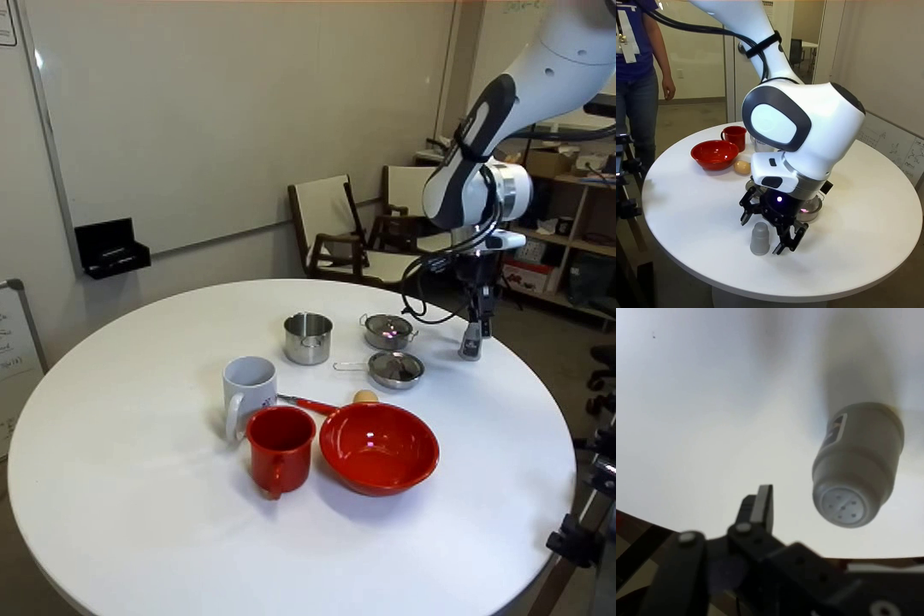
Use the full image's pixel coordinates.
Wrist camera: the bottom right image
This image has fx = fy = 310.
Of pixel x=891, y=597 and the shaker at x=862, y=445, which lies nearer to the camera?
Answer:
Should be pixel x=891, y=597.
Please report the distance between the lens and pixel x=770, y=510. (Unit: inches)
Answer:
Estimated at 5.3 inches.
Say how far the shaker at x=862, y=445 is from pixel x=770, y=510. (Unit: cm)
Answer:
Roughly 5.2 centimeters in a straight line.
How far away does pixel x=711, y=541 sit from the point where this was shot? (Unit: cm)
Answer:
Maybe 11.9 centimeters.
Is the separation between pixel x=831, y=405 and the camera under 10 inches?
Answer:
yes
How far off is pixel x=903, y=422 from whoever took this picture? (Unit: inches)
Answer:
The depth is 7.3 inches.
